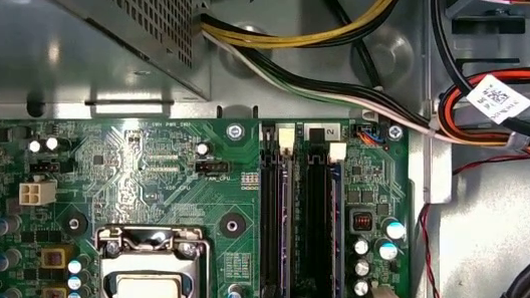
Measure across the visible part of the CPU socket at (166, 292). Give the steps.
Real span ≈ 4.9 cm
Endpoints: (100, 296), (208, 291)
Span in the image = √((208 − 100)² + (296 − 291)²) = 108 px
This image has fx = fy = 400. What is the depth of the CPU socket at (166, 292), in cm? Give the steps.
Distance = focal length × real span ÷ span in the image = 400 × 4.9 ÷ 108 = 18.1 cm
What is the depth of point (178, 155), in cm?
18.5
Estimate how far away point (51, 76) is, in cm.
12.5
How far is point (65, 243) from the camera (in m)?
0.187
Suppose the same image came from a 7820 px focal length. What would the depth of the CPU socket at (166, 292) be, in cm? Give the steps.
Distance = focal length × real span ÷ span in the image = 7820 × 4.9 ÷ 108 = 354.8 cm
